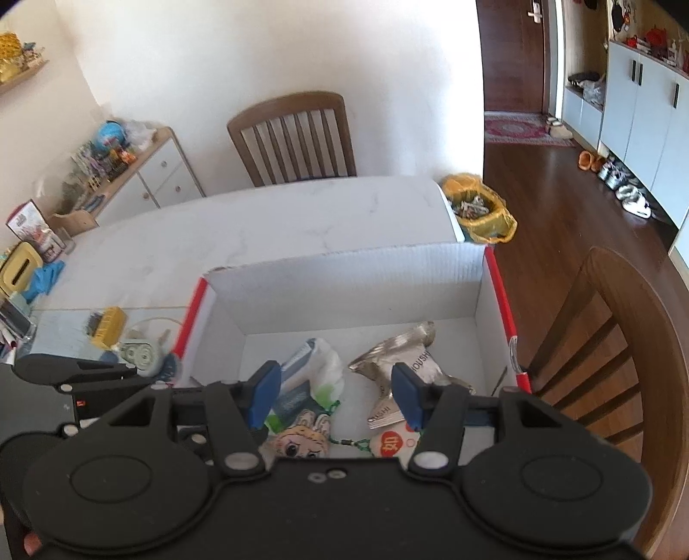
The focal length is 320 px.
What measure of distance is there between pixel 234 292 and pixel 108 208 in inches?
35.69

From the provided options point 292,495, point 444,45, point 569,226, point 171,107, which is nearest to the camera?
point 292,495

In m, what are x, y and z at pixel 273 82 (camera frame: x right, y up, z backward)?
(-0.250, 0.804, -1.004)

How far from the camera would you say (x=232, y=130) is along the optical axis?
1056 mm

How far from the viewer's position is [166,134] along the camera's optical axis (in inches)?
44.94

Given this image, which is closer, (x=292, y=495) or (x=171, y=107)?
(x=292, y=495)

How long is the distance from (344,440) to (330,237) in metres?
0.298

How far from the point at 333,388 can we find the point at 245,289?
13.4 centimetres

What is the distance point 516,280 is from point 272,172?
1.142 meters

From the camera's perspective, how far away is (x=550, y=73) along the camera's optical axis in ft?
5.905

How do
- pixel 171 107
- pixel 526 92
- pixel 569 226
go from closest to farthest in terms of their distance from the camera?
pixel 171 107 < pixel 569 226 < pixel 526 92

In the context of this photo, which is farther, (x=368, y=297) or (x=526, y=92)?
(x=526, y=92)

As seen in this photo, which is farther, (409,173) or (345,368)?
(409,173)

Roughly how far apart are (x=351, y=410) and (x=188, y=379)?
0.158 m

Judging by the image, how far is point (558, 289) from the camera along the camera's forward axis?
3.812ft

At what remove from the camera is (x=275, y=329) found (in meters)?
0.373

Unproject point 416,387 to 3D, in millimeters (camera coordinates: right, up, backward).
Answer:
(25, -30, -98)

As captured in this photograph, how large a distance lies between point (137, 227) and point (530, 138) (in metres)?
2.587

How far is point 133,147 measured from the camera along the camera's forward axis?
104.3 cm

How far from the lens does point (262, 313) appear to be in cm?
35.1

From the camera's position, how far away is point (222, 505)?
44 mm

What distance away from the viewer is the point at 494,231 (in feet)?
3.690

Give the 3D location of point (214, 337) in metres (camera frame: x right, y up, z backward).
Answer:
(-0.130, -0.044, -0.315)
